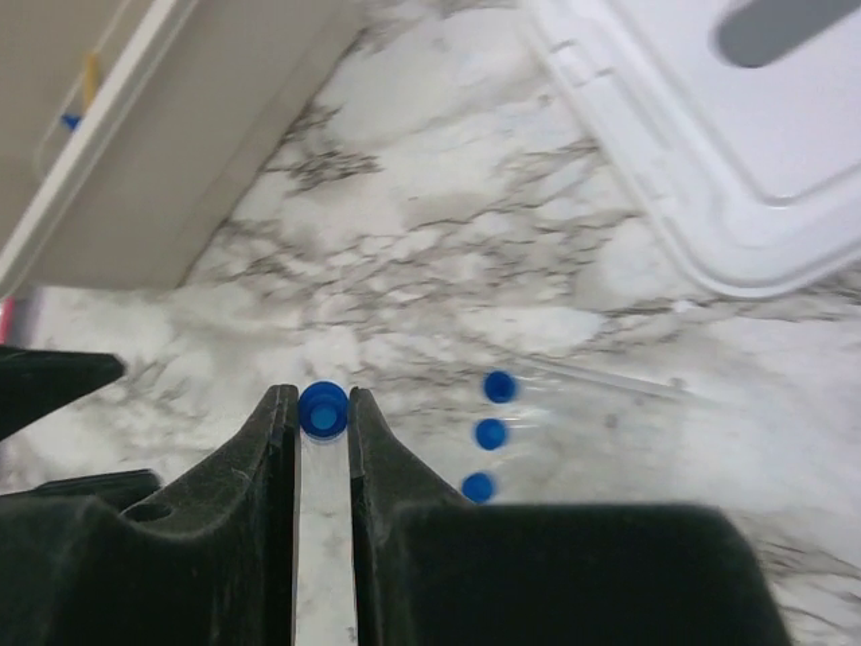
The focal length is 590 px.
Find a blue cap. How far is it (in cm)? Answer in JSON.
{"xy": [320, 397], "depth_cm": 14.0}
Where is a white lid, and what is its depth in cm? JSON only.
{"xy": [740, 100], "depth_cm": 26.3}
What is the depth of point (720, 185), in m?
0.265
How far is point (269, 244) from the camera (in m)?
0.405
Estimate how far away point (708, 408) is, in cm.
27.0
